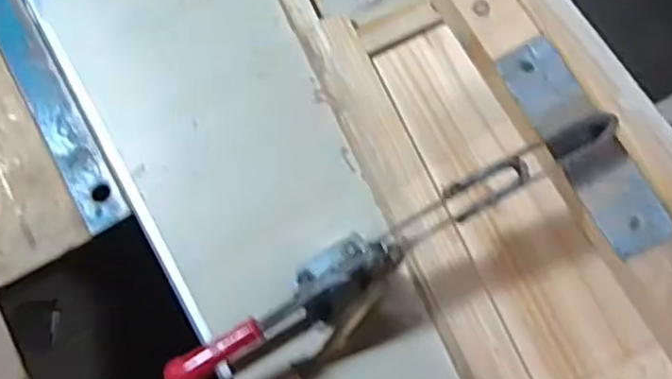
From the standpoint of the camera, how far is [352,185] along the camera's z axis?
0.57 metres

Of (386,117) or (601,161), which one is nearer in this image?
(601,161)

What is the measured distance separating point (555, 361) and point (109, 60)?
0.45m

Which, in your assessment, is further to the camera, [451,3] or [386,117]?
[386,117]

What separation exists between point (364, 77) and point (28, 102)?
30.8 cm

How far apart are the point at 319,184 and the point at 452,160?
0.12 meters

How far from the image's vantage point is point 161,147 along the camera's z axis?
1.769 ft

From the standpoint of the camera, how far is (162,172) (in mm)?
536

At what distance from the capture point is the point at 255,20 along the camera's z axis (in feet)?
1.85

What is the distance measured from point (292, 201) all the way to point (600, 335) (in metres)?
0.27

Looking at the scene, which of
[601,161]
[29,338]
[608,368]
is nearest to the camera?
[601,161]

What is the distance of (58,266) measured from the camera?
130.6 cm

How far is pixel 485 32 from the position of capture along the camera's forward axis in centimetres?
47.7

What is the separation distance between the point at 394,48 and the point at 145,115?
225 mm

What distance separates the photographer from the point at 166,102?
54.8 centimetres

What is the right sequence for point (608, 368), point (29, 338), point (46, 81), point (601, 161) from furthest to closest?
point (29, 338), point (46, 81), point (608, 368), point (601, 161)

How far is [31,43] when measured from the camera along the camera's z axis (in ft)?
1.87

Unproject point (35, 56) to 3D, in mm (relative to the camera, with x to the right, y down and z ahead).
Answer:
(-279, -124, 565)

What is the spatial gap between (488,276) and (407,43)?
0.21 metres

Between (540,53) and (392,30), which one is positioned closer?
(540,53)

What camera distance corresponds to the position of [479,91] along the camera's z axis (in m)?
0.55

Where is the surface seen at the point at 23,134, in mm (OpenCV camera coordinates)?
(-285, -50, 556)

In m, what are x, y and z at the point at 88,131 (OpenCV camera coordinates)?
(-0.222, -0.051, 0.552)
